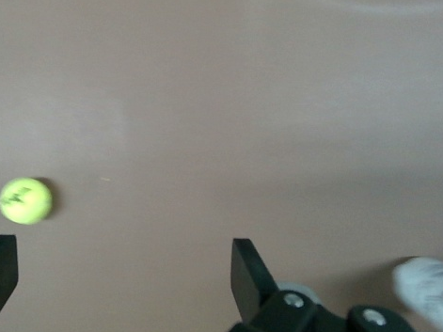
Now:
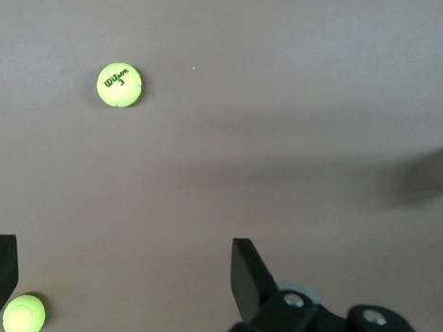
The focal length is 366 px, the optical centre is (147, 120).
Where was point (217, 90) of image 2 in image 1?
[130, 201]
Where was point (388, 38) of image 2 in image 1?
[310, 140]
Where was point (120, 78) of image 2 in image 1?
[23, 196]
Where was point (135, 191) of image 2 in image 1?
[51, 307]
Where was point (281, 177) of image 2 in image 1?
[204, 294]
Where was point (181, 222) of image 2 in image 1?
out of view
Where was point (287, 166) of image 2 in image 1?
[210, 282]
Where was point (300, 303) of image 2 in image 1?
on the gripper
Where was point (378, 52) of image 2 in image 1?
[300, 155]
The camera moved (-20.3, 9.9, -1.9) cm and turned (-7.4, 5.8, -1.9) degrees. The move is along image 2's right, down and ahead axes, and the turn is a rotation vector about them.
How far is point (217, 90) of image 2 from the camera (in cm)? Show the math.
Same point in image 1: (130, 201)
Lens distortion: small
Corrected for the turn = (130, 201) rotated by (7.4, -5.8, 1.9) degrees = (91, 152)
Parallax in x = 91 − 217 = -126 px
Pixels from centre = 91 − 147 = -56 px
Depth = (focal length × move right − pixels from centre × move ahead) / parallax = (366 × (-20.3) − (-56) × (-1.9)) / (-126) = (-7429.8 − 106.4) / (-126) = -7536.2 / (-126) = 59.8 cm
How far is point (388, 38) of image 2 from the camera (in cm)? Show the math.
Same point in image 1: (310, 140)
Lens distortion: small
Corrected for the turn = (310, 140) rotated by (7.4, -5.8, 1.9) degrees = (267, 97)
Parallax in x = 267 − 388 = -121 px
Pixels from centre = 267 − 147 = 120 px
Depth = (focal length × move right − pixels from centre × move ahead) / parallax = (366 × (-20.3) − 120 × (-1.9)) / (-121) = (-7429.8 − (-228)) / (-121) = -7201.8 / (-121) = 59.5 cm
